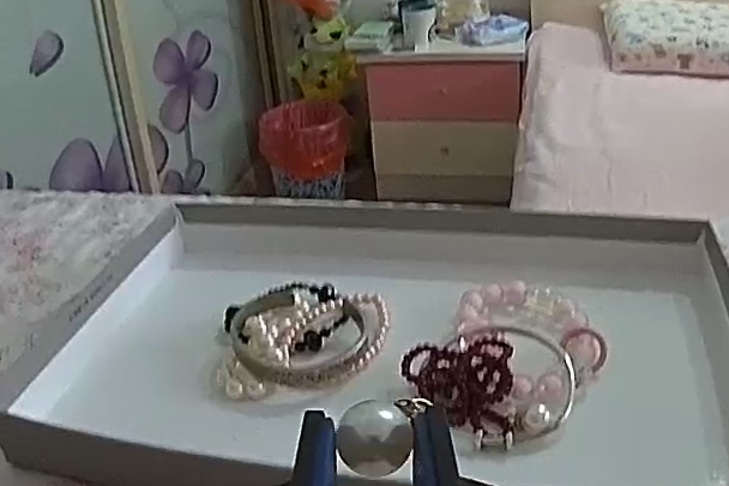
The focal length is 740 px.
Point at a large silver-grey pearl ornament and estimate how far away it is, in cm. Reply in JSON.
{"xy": [373, 433], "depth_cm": 13.3}
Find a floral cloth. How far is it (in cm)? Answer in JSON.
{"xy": [652, 33], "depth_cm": 167.8}
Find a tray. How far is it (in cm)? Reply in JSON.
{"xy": [666, 455], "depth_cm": 27.5}
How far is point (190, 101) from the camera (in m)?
1.928
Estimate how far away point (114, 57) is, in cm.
158.2
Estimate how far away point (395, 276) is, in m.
0.411
